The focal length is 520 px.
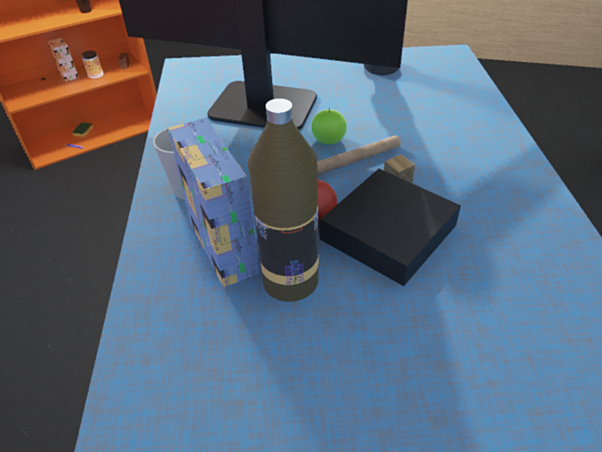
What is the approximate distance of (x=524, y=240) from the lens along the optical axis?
0.870 metres

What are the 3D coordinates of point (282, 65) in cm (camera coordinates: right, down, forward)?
(-4.7, -41.3, 134.6)

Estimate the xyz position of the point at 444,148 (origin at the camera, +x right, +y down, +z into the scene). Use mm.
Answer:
(298, -160, 1067)

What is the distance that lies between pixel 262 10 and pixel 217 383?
0.699 metres

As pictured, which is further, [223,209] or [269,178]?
[223,209]

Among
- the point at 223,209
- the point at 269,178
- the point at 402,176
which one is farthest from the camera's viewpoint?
the point at 402,176

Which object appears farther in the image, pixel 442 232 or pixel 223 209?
pixel 442 232

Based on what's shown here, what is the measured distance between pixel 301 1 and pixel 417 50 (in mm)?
497

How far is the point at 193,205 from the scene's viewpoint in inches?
31.95

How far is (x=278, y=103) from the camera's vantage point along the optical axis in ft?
2.014

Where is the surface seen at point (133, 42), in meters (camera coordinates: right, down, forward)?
(-0.830, -0.912, 2.651)

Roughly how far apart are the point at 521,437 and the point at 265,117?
0.801 meters

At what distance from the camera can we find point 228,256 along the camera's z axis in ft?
2.558

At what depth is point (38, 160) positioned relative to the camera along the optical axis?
2.642 metres

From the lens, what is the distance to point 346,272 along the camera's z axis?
833mm

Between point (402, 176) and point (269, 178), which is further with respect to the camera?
point (402, 176)

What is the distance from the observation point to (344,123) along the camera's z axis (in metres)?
1.054

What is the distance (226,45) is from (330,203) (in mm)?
470

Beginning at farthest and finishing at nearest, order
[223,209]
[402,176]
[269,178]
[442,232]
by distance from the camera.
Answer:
[402,176]
[442,232]
[223,209]
[269,178]

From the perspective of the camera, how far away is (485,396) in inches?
26.39

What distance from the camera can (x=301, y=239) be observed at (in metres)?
0.708

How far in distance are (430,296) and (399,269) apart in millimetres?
64

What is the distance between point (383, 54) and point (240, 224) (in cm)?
50.7
